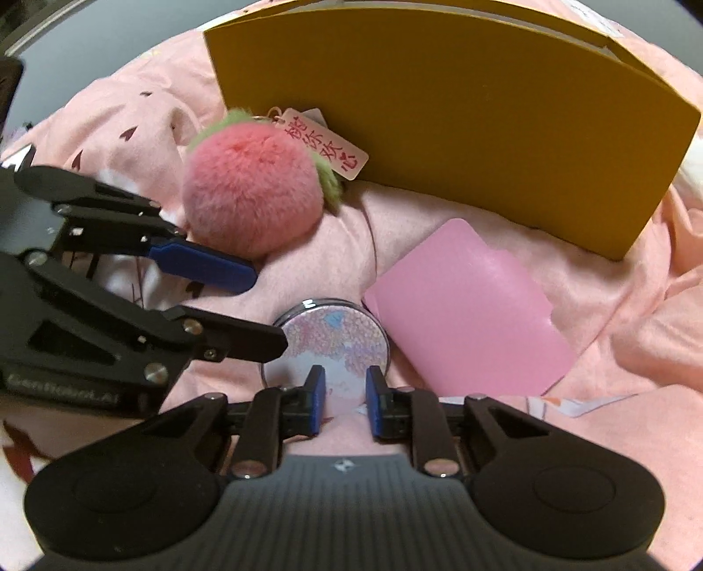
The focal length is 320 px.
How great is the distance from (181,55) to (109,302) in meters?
0.398

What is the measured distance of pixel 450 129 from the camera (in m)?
0.151

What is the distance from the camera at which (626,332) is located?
12.7 cm

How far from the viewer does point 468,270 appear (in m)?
0.155

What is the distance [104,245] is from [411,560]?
0.151m

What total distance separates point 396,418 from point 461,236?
0.104 meters

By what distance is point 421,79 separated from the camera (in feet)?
0.441

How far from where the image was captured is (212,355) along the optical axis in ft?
0.375

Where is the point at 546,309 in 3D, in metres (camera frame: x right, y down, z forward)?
(0.100, 0.007, 0.143)

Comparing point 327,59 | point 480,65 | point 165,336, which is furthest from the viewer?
point 327,59

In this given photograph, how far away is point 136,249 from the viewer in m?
0.126

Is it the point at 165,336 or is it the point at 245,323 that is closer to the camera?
the point at 165,336

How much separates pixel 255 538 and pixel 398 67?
18.1cm

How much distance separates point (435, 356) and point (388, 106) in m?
0.133

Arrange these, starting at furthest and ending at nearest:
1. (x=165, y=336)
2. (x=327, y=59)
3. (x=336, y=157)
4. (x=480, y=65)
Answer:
(x=336, y=157) > (x=327, y=59) > (x=480, y=65) > (x=165, y=336)

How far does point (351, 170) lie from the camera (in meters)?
0.179

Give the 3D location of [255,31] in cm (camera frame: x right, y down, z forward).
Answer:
(-5.3, -15.3, 14.0)

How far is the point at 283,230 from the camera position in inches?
6.37

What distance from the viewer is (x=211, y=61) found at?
16.7 cm

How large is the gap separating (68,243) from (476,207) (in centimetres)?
21.2

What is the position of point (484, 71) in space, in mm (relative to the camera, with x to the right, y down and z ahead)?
(63, -103, 116)
